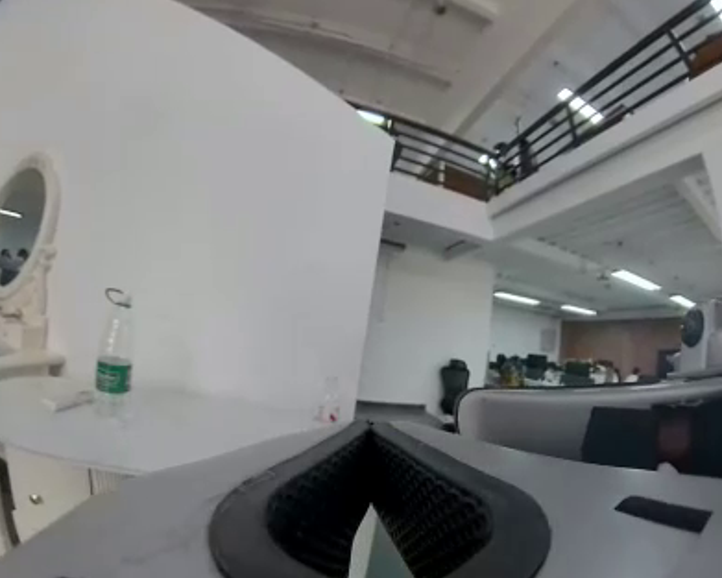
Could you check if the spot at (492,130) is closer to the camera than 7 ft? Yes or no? No.
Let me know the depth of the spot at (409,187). 9.3 ft.
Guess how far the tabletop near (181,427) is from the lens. 2.2 ft.
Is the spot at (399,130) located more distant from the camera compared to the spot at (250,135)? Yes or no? Yes.
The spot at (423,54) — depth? 12.0 ft.
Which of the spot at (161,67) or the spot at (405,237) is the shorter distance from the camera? The spot at (161,67).
